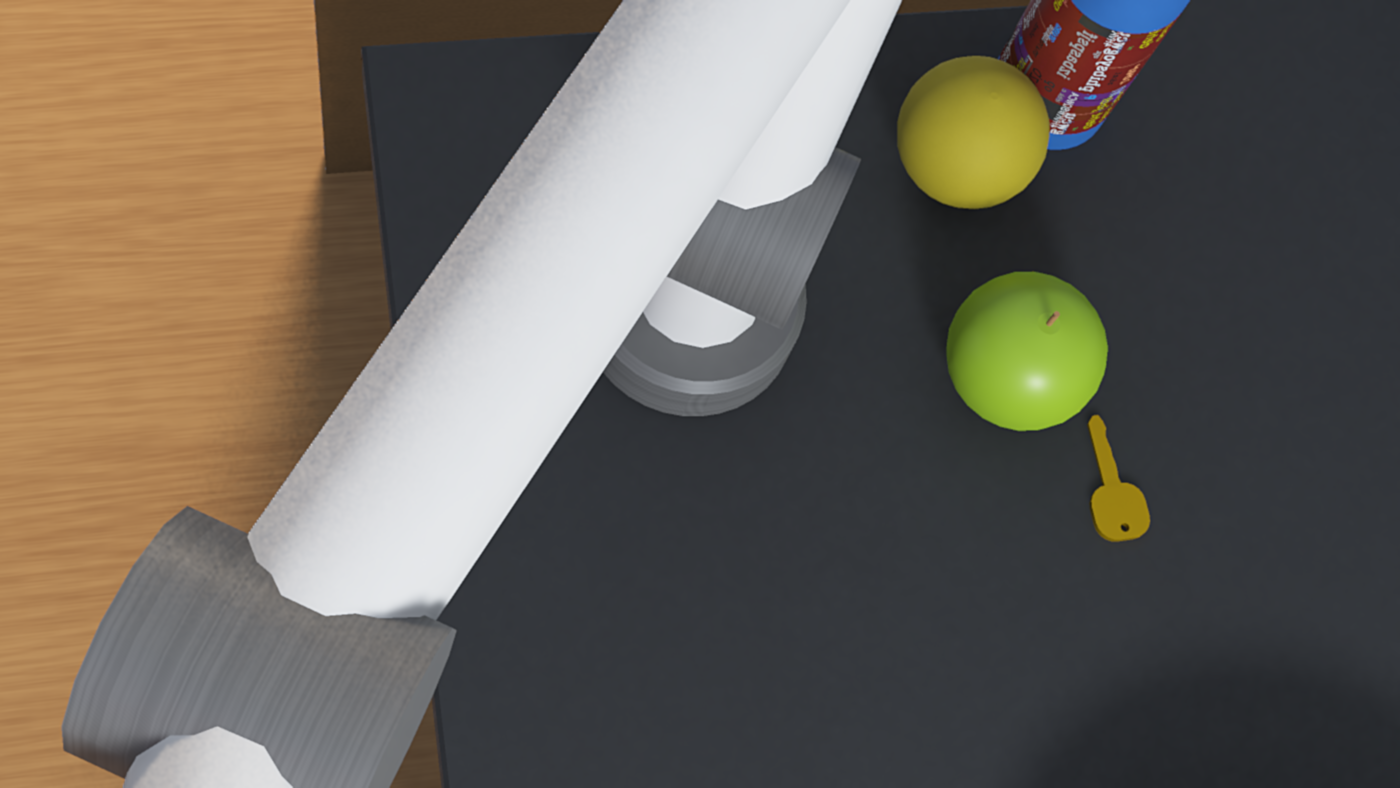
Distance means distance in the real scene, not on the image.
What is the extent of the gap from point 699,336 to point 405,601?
312 millimetres

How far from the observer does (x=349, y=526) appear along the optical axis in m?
0.498

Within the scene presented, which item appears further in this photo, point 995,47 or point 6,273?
point 6,273

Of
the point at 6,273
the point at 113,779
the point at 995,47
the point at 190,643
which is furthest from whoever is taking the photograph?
the point at 6,273

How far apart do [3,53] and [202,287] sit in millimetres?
273

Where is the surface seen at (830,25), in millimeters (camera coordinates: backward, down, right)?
(-566, -106, 38)

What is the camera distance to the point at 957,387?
2.721 ft

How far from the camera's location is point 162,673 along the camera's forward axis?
47.9cm

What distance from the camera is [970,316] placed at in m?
0.817

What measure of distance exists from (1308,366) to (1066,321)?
149 mm

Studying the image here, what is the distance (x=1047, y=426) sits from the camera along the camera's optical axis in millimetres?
825

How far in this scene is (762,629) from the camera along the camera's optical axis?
806 millimetres

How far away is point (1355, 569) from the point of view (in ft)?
2.803

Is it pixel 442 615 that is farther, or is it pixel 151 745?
pixel 442 615

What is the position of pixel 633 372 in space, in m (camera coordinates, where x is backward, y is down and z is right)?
(-0.804, -0.009, -0.027)

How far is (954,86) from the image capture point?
0.836m

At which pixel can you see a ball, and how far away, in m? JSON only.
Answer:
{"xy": [973, 132], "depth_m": 0.831}

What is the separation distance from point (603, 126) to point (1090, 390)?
13.86 inches
